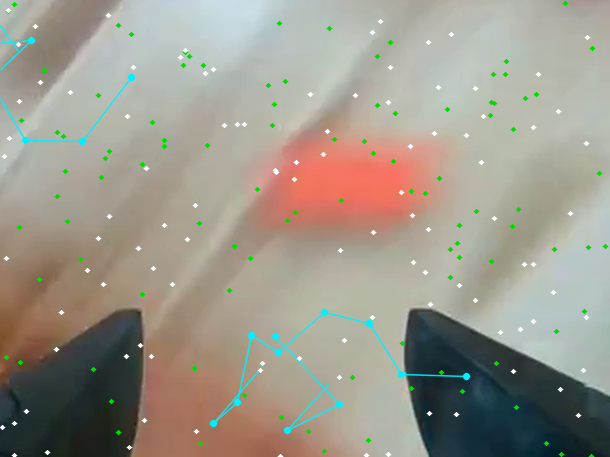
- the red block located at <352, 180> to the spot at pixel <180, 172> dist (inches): 2.7
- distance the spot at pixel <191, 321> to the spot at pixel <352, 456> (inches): 3.8
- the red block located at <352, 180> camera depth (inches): 9.9
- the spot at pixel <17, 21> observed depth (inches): 8.5
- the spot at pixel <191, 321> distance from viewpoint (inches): 9.8
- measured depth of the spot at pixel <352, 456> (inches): 11.0
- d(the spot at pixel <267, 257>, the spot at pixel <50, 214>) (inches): 3.5
